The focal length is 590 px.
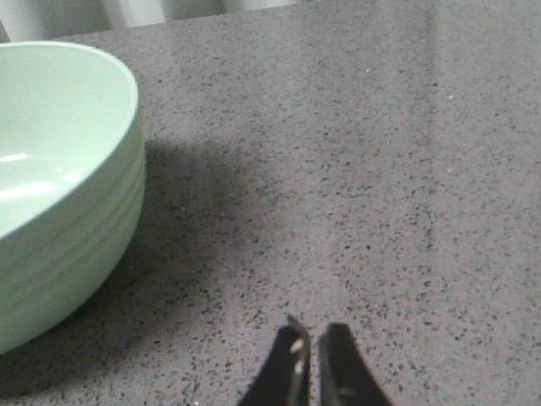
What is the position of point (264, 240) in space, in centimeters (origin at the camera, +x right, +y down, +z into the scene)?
(-0.3, 2.1, 33.2)

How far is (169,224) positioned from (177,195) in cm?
2.8

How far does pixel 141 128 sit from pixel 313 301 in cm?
11.7

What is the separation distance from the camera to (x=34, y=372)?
285 mm

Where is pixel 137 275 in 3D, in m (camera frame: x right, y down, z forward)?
(-0.072, 0.039, 0.326)

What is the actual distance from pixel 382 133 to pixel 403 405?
20.5 cm

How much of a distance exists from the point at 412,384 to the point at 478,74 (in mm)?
275

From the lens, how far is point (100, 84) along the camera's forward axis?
0.327 metres

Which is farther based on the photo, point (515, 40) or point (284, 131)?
point (515, 40)

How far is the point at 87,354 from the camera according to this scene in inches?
11.35

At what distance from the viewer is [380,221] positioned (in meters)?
0.329

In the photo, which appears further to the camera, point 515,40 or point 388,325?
point 515,40

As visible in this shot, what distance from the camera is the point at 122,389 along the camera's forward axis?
0.884 ft

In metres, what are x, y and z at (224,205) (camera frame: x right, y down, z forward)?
(-0.028, 0.001, 0.363)

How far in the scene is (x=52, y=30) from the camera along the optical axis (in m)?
0.640

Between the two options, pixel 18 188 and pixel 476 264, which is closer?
pixel 476 264

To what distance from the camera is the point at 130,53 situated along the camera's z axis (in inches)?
21.90

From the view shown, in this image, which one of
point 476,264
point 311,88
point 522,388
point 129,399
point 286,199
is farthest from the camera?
point 311,88

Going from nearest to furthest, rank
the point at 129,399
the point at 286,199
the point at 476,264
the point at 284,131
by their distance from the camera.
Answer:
the point at 129,399, the point at 476,264, the point at 286,199, the point at 284,131

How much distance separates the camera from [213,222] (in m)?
0.351

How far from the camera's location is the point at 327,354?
0.098 meters

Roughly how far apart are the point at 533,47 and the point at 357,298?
28.9cm

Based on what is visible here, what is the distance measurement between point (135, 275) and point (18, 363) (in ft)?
0.226
